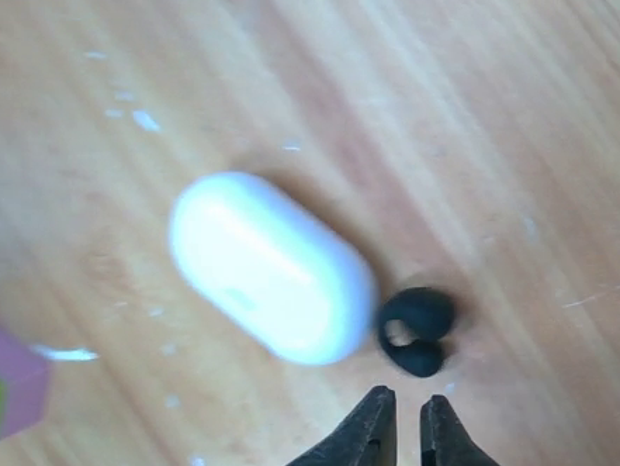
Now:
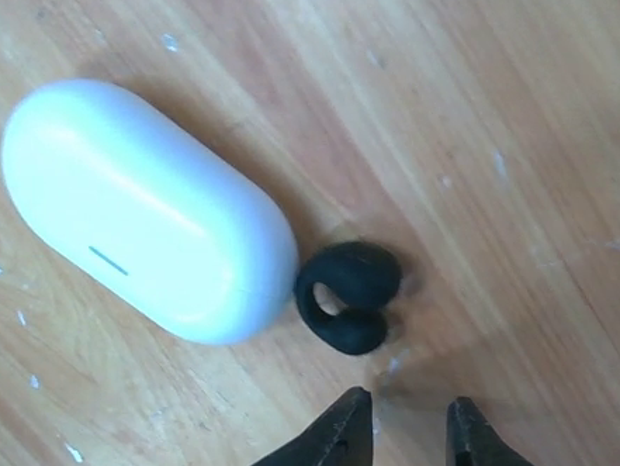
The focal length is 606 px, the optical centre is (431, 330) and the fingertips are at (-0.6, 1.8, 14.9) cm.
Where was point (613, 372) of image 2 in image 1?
out of view
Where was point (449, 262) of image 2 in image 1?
[494, 303]
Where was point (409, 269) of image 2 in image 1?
[463, 310]
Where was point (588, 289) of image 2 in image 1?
[604, 324]
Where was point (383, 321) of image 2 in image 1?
[441, 350]
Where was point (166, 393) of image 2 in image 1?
[272, 411]
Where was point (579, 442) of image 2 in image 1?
[605, 457]
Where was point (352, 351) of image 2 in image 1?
[416, 375]
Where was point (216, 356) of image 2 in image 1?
[312, 379]
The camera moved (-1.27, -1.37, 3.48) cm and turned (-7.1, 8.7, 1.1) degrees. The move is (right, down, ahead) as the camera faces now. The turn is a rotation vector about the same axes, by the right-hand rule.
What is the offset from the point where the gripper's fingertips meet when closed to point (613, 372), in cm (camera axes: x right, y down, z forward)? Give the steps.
Match in image 1: out of view, so can't triangulate
Estimated depth: about 13.9 cm
Right of the camera = (x - centre x) * depth / focal length = (613 - 431) * 13.9 / 606 = 4.2 cm
Down from the camera = (y - centre y) * depth / focal length = (372 - 330) * 13.9 / 606 = 1.0 cm
From the fingertips = (right, down, depth) - fingertips = (4.2, 1.0, 13.9) - (-0.6, 1.8, 14.9) = (4.8, -0.8, -1.0) cm
Between the fingers? maybe
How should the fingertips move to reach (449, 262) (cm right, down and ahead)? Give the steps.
Match in image 1: (494, 303)
Lens distortion: small
Corrected for the turn = (494, 303) rotated by (7.1, -8.7, -1.1) degrees = (401, 227)
Disparity in x = 401 - 449 = -48 px
Pixels from centre = 401 - 431 = -30 px
Depth = (focal length * move right - pixels from centre * move ahead) / disparity = (606 * (-1.27) - (-30) * 3.48) / (-48) = (-769.62 - (-104.4)) / (-48) = -665.22 / (-48) = 13.9 cm
Right of the camera = (x - centre x) * depth / focal length = (449 - 431) * 13.9 / 606 = 0.4 cm
Down from the camera = (y - centre y) * depth / focal length = (262 - 330) * 13.9 / 606 = -1.6 cm
From the fingertips = (right, down, depth) - fingertips = (0.4, -1.6, 13.9) - (-0.6, 1.8, 14.9) = (1.0, -3.4, -1.0) cm
Between the fingers? no
